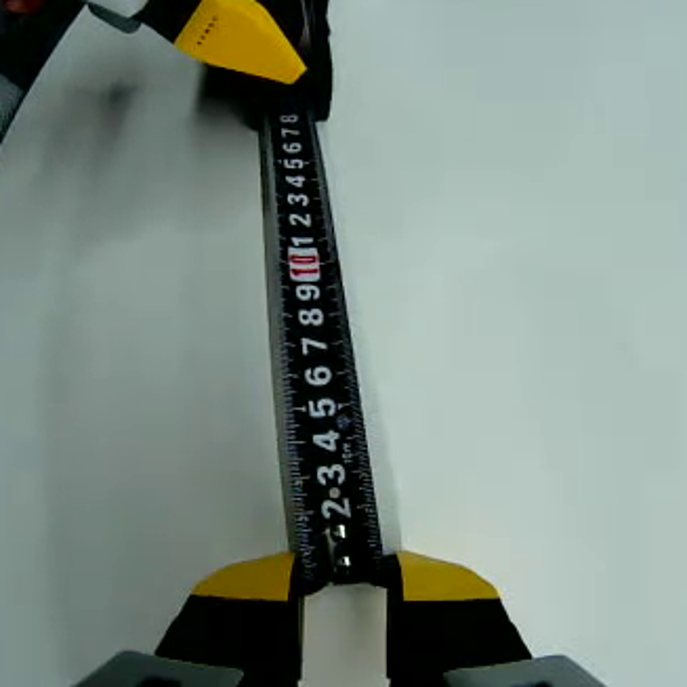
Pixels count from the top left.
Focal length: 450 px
How far should the jaws open to grab the tape measure in millimetres? Roughly is fine. Just the number.
Answer: 22
